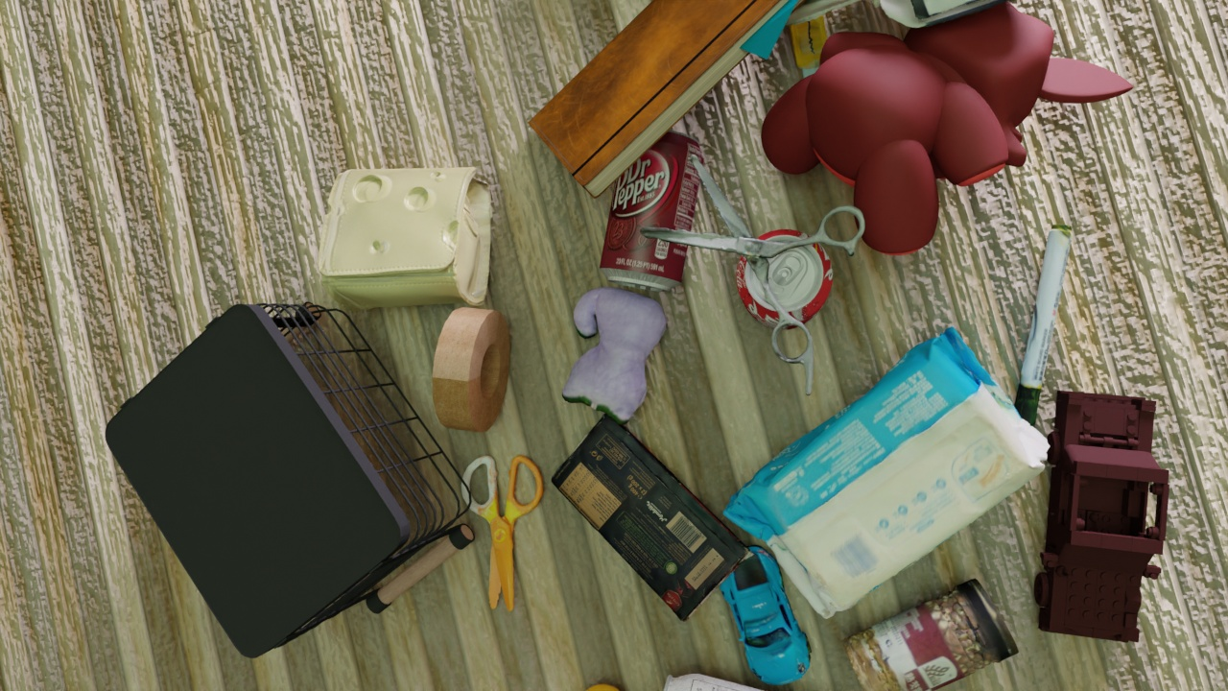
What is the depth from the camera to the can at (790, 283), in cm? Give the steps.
Edge pixels: (775, 230), (775, 326)
True size across the view ≈ 6.8 cm
Size in pixels = 326 - 230 = 96 px
Focal length ≈ 880 px
Distance = focal length * true size / size in pixels = 880 * 6.8 / 96 = 62.3 cm
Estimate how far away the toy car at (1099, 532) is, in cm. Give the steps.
Edge pixels: (1118, 395), (1093, 638)
True size across the view ≈ 16.6 cm
Size in pixels = sqrt((1118 - 1093)^2 + (638 - 395)^2) = 244 px
Distance = focal length * true size / size in pixels = 880 * 16.6 / 244 = 59.9 cm
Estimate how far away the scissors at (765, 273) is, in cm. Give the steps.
Edge pixels: (641, 230), (828, 293)
True size across the view ≈ 12.7 cm
Size in pixels = sqrt((828 - 641)^2 + (293 - 230)^2) = 197 px
Distance = focal length * true size / size in pixels = 880 * 12.7 / 197 = 56.7 cm
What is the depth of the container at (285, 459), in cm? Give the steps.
Edge pixels: (192, 340), (365, 599)
True size across the view ≈ 23.7 cm
Size in pixels = sqrt((365 - 192)^2 + (599 - 340)^2) = 311 px
Distance = focal length * true size / size in pixels = 880 * 23.7 / 311 = 67.1 cm
